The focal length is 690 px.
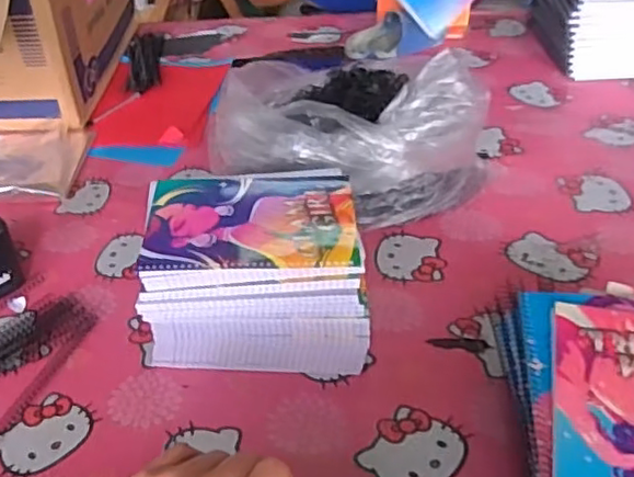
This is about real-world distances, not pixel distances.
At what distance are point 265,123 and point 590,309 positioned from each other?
377 mm

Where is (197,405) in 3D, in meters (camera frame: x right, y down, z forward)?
(-0.110, 0.152, 0.627)

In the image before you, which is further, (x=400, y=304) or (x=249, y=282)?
(x=400, y=304)

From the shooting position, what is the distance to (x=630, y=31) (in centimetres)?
110.1

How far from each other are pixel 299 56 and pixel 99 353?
79.6 centimetres

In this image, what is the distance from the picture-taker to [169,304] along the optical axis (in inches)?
24.47

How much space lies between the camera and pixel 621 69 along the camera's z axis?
44.56 inches

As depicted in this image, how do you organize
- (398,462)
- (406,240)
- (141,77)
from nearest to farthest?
1. (398,462)
2. (406,240)
3. (141,77)

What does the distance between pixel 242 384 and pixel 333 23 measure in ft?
3.02

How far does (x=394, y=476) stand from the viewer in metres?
0.58

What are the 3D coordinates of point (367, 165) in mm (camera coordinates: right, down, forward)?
(51, -80, 759)

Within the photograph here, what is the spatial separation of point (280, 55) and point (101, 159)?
0.45m

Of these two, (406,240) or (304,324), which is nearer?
(304,324)

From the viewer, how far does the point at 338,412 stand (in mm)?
627

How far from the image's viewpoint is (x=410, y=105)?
0.80 meters

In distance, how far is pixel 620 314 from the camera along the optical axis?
1.878 feet

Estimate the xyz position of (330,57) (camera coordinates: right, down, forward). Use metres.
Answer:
(0.021, -0.340, 1.304)

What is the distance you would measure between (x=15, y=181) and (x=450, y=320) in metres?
0.58

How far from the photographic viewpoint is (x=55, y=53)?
3.112 ft

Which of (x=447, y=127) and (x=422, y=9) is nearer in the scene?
(x=447, y=127)

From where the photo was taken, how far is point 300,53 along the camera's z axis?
4.245 ft

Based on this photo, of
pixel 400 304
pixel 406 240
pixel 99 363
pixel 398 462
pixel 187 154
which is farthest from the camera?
pixel 187 154

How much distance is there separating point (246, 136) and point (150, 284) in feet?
0.80
